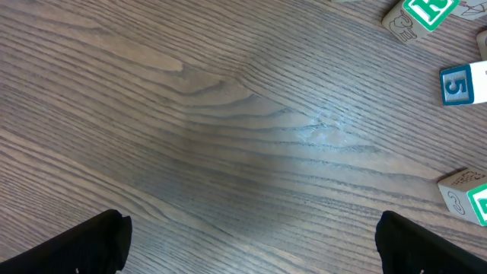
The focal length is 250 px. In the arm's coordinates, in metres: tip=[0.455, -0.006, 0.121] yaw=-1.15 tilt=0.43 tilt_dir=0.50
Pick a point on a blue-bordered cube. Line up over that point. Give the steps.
Blue-bordered cube: at (462, 79)
Going straight down, the gripper lands at: (248, 171)
Error right in the image ≈ 0.163 m
Error up in the image ≈ 0.077 m
Image right, in the arm's axes = (cos(yaw), sin(yaw)) = (cos(-1.15), sin(-1.15)) = (0.408, -0.913)
Image up, in the arm's axes = (-sin(yaw), cos(yaw)) = (0.913, 0.408)
Move = error right × image right + error up × image up = 0.163 × (0.408, -0.913) + 0.077 × (0.913, 0.408) = (0.137, -0.117) m
Target = tip + move = (0.455, -0.006) + (0.137, -0.117) = (0.592, -0.123) m
Length of the move = √(0.137² + (-0.117)²) = 0.180 m
Already lined up (within 0.02 m)? 0.180 ≥ 0.02, so no
